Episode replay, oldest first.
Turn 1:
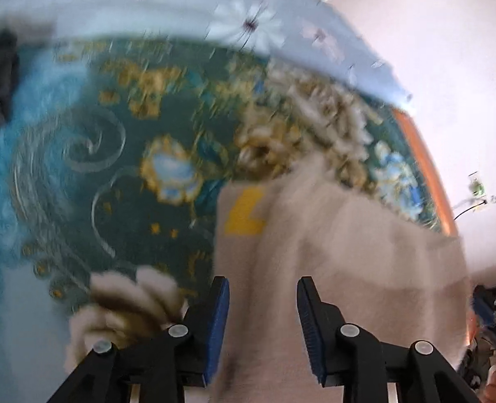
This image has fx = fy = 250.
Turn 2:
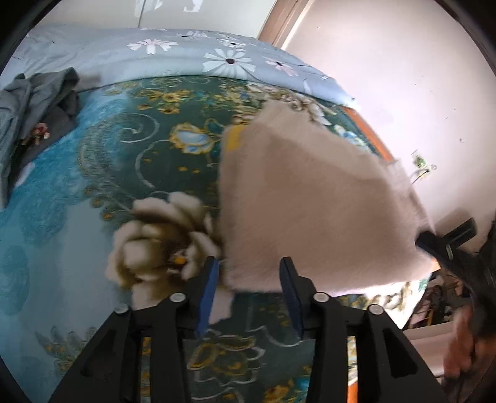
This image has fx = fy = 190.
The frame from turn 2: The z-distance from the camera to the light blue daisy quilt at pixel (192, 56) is 0.38 meters.
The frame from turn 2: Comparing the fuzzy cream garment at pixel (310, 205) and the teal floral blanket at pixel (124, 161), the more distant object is the teal floral blanket.
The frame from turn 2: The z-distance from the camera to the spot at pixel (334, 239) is 0.15 meters.
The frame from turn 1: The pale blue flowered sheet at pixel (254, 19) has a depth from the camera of 0.43 meters.
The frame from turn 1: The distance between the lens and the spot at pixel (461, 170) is 1.39 meters.
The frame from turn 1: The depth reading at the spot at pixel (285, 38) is 0.45 meters.
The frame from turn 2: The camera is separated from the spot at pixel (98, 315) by 0.13 meters.
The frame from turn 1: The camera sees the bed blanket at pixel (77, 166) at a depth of 0.22 meters.
